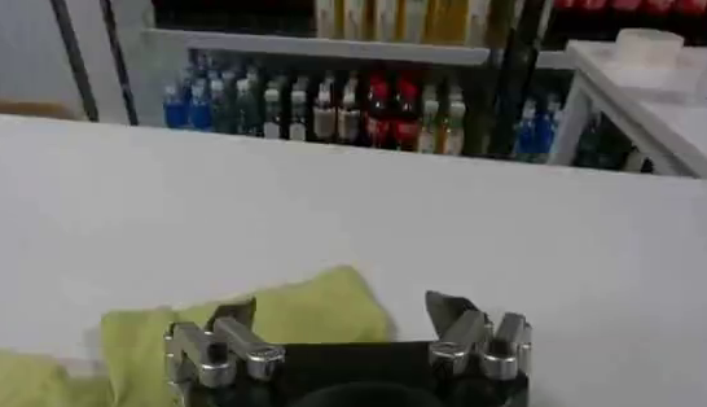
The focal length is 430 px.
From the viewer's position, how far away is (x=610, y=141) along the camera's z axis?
44.38 inches

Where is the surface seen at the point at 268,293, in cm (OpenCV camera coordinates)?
(-5.3, 5.6, 26.4)

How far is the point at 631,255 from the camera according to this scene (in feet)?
1.031

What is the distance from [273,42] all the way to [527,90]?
0.614 meters

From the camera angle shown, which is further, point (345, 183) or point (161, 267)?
point (345, 183)

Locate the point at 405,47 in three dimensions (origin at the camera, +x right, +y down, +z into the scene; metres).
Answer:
(0.124, -0.371, 1.038)

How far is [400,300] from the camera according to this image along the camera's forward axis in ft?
0.872

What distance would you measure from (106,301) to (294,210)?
146 millimetres

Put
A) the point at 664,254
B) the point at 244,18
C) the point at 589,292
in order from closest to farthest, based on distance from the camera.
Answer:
the point at 589,292
the point at 664,254
the point at 244,18

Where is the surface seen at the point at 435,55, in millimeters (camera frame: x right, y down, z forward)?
(196, -354, 1046)

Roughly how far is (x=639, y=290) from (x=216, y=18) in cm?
111.4

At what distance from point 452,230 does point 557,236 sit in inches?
3.11

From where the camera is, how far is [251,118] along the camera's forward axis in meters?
1.197

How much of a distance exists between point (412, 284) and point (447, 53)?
88.8cm

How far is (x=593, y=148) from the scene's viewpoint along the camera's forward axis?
1.153 m

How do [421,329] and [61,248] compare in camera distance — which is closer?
[421,329]

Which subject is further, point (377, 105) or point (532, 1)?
point (377, 105)

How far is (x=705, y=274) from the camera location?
30.2cm

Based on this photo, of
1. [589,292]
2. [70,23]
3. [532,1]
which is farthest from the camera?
[70,23]

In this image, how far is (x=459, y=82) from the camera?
1.248 meters

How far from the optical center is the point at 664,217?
35.7cm

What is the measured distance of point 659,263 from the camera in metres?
0.308

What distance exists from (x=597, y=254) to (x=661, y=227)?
7.8cm
